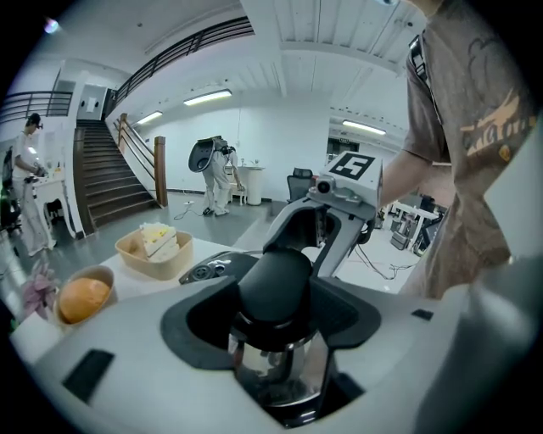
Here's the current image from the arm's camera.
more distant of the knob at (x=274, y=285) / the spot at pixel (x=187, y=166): the spot at pixel (x=187, y=166)
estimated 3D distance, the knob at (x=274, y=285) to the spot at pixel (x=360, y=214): 0.13 m
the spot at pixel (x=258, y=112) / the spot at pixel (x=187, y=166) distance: 2.33 m
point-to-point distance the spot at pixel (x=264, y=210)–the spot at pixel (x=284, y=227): 2.19 m
